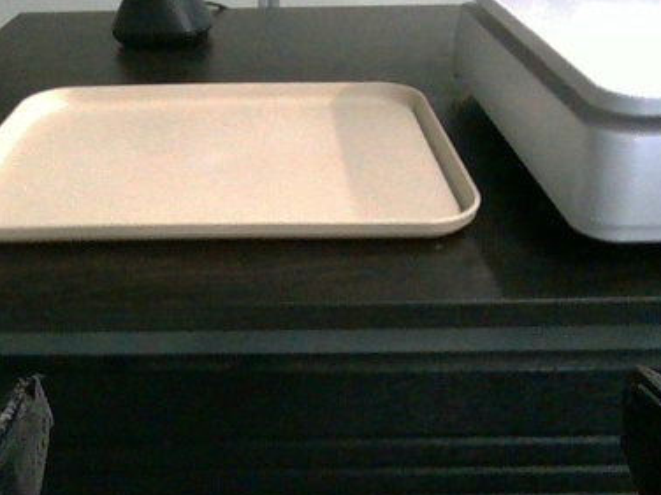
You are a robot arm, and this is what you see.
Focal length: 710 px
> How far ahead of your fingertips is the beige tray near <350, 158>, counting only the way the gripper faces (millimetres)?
About 349 millimetres, forward only.
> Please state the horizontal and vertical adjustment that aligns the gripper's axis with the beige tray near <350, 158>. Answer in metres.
Shift 0.05 metres right and 0.12 metres down.
